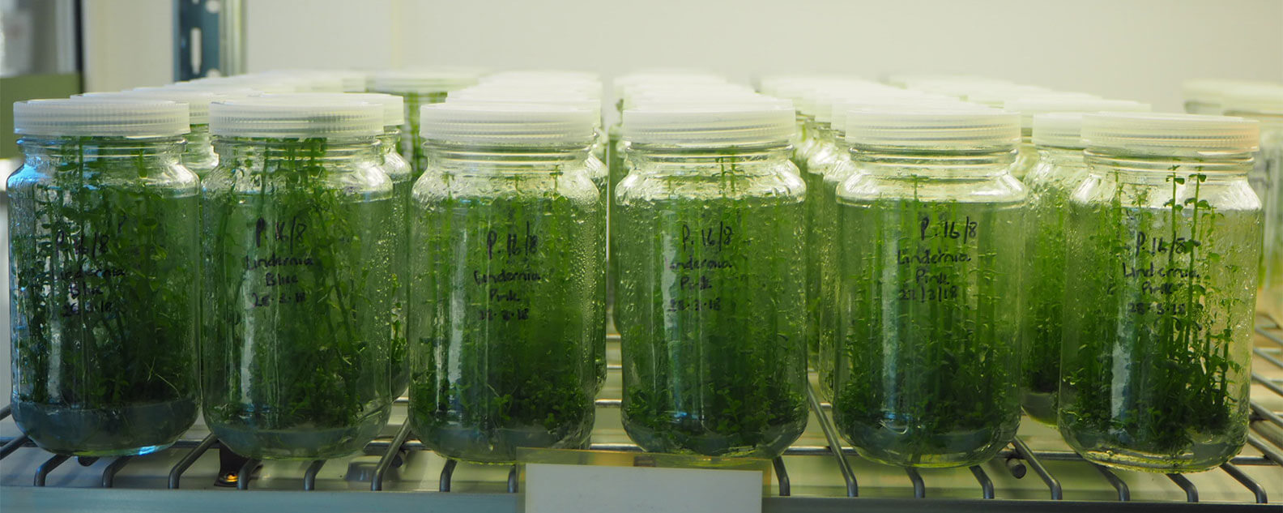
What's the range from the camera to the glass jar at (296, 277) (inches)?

25.8 in

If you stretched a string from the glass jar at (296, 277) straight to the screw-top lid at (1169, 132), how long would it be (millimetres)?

344 mm

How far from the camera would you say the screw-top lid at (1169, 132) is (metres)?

0.636 m

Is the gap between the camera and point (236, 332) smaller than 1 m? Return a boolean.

True

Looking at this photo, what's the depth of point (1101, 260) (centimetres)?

66.6 cm

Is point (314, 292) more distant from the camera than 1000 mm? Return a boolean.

False

